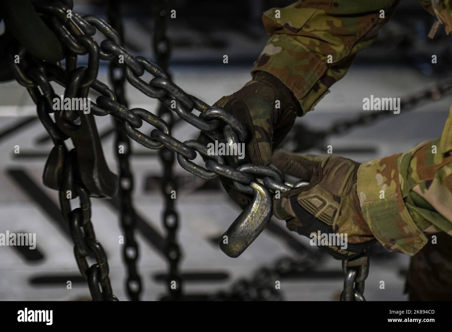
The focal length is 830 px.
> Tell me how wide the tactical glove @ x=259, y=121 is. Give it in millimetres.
My estimate is 118 mm.
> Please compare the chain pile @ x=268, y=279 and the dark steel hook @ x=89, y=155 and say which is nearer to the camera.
The dark steel hook is nearer.
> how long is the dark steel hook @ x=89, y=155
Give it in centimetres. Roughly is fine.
13 cm.
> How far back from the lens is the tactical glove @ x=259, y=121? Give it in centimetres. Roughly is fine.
Roughly 124 cm.
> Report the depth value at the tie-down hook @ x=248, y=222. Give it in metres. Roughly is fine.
The tie-down hook @ x=248, y=222 sits about 1.14 m away.
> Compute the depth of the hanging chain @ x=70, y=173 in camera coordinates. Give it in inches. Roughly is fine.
45 in or so.
